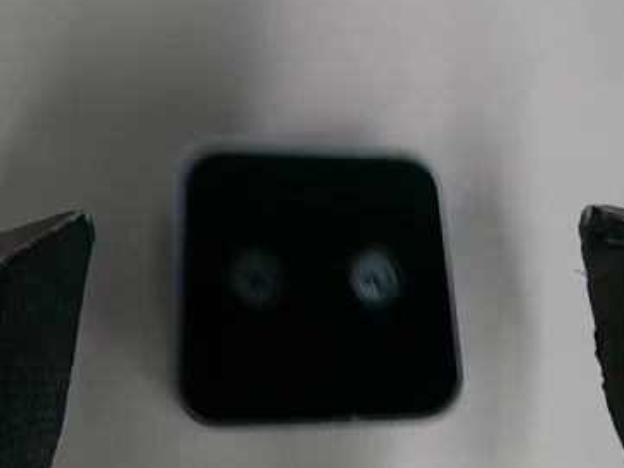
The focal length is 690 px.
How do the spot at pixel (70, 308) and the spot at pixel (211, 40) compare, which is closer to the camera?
The spot at pixel (70, 308) is nearer the lens.
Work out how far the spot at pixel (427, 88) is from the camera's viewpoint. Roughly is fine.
It's 6 in away.
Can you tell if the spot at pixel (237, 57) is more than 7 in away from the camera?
No
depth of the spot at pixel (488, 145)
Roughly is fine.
Approximately 5 in.
